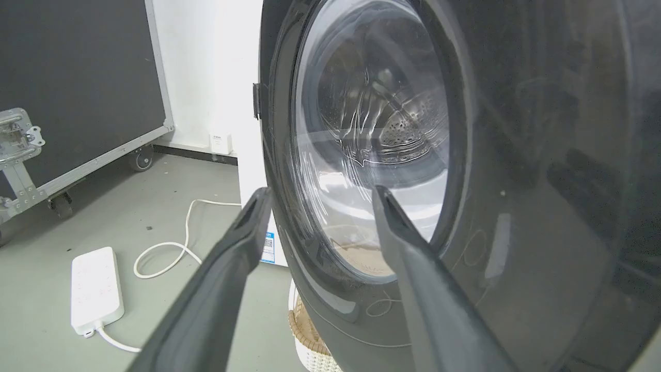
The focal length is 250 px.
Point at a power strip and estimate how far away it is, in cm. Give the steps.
Location: (97, 304)
Endpoints: (71, 296), (120, 288)
Size in pixels = √((120 - 71)² + (296 - 288)²) = 50 px
Real size ≈ 11.2 cm
Distance = focal length · real size / size in pixels = 250 · 11.2 / 50 = 56.0 cm
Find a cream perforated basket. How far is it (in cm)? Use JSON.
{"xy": [317, 360], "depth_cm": 43.6}
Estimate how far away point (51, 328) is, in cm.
52.1
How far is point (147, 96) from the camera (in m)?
1.017
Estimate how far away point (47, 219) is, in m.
0.816
